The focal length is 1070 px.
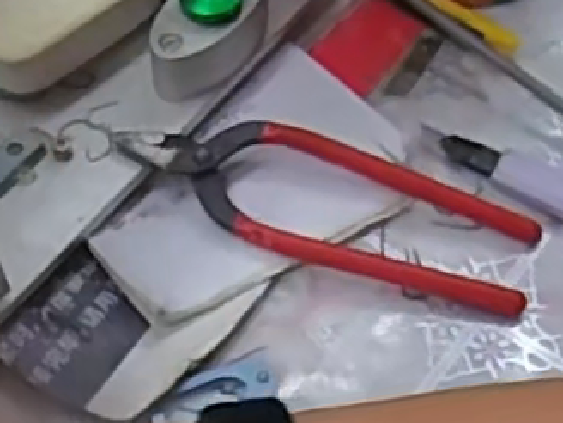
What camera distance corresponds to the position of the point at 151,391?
33.9cm

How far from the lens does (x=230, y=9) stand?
383mm

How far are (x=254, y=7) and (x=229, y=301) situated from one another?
11.1cm

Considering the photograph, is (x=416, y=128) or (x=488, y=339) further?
(x=416, y=128)

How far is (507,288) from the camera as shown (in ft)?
1.245

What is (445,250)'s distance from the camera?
1.280ft

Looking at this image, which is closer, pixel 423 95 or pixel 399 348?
pixel 399 348

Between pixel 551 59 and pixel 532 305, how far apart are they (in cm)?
10.9

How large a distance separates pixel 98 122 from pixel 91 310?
0.227 ft

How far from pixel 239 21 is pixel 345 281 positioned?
0.325 feet

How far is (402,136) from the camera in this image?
0.405 meters

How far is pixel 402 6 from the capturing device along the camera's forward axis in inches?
17.44

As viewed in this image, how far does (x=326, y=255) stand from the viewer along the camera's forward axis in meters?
0.378

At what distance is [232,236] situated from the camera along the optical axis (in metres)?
0.372

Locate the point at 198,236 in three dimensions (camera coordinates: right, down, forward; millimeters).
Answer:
(-29, 9, 374)

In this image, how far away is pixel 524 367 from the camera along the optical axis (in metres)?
0.367

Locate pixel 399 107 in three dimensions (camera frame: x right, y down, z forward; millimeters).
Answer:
(45, -40, 417)

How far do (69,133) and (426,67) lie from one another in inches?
5.78

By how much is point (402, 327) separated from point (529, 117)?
104 mm

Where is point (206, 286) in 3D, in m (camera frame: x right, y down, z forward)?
(-0.025, 0.025, 0.360)
